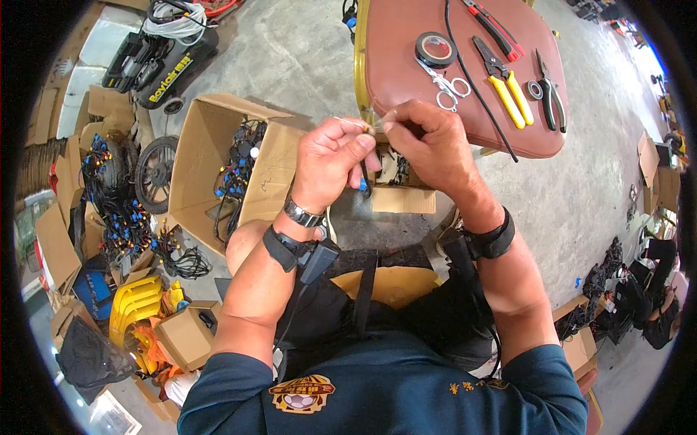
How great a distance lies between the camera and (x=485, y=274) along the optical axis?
26.1 centimetres

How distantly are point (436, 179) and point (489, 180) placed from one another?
62.1 cm

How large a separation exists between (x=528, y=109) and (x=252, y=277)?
0.477 meters

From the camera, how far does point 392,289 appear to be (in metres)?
0.512

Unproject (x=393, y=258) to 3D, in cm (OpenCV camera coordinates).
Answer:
(13.5, 12.9, 74.9)

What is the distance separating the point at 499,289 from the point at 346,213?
1.970 ft

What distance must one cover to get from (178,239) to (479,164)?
149.6 cm

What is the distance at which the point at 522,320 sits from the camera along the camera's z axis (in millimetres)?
216

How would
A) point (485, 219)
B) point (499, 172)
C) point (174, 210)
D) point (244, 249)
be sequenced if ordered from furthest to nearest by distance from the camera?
point (499, 172)
point (174, 210)
point (244, 249)
point (485, 219)

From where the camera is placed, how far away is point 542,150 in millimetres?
255

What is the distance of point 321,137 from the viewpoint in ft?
0.769

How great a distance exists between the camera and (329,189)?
24.6 cm

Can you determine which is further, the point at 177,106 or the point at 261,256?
the point at 177,106

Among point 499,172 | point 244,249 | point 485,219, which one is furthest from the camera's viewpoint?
point 499,172

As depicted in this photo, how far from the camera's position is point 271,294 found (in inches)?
11.32

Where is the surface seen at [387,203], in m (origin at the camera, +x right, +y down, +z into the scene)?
(0.097, -0.051, 0.648)

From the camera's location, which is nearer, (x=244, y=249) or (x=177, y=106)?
(x=244, y=249)

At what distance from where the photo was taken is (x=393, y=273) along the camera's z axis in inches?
21.15

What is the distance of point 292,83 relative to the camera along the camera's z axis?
689mm

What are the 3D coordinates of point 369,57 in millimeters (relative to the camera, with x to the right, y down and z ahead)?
(23, -242, 264)

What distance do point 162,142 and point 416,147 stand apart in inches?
44.11

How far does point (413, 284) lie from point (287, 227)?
0.356m

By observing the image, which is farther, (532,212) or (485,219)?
(532,212)
